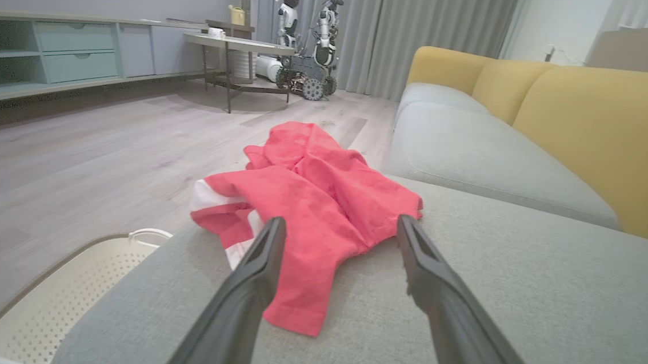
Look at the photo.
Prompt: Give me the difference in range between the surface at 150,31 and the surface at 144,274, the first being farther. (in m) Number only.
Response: 1.64

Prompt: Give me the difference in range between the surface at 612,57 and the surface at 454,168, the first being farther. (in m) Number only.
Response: 0.59

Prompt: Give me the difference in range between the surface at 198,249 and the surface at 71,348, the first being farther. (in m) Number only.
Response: 0.09

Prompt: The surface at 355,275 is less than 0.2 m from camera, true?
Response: No.

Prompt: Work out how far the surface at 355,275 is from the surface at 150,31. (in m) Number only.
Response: 2.29

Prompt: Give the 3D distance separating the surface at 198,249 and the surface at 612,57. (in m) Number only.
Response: 1.97

